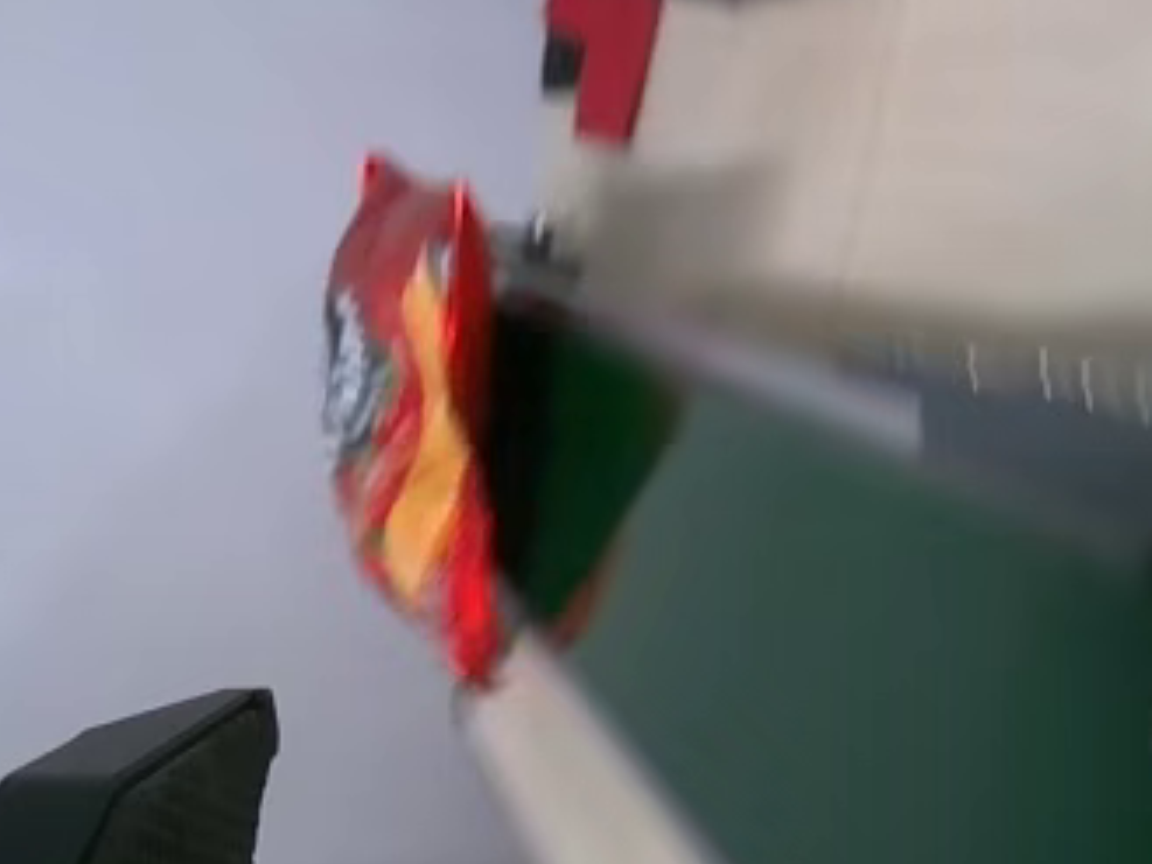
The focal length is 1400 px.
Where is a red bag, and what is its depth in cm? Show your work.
Position in the image: (414, 278)
Edges: (404, 172), (413, 616)
Size in pixels = √((413 − 404)² + (616 − 172)²) = 444 px
Real size ≈ 14.0 cm
Distance = focal length × real size ÷ size in pixels = 1400 × 14.0 ÷ 444 = 44.1 cm
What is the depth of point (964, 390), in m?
0.189
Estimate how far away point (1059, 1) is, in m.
0.292
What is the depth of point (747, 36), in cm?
44.8
